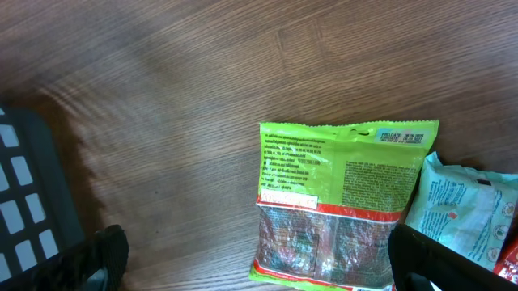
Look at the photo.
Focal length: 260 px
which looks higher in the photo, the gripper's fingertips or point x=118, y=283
In the photo, the gripper's fingertips appear higher than point x=118, y=283.
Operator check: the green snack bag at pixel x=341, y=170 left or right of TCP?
Should be right.
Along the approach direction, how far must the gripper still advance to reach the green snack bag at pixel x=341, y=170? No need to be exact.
About 0.12 m, forward only.
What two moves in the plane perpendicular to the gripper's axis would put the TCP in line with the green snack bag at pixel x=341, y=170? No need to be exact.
You'd move 0.07 m right and 0.04 m down.
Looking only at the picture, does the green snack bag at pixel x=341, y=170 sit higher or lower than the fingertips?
The green snack bag at pixel x=341, y=170 is higher in the picture.
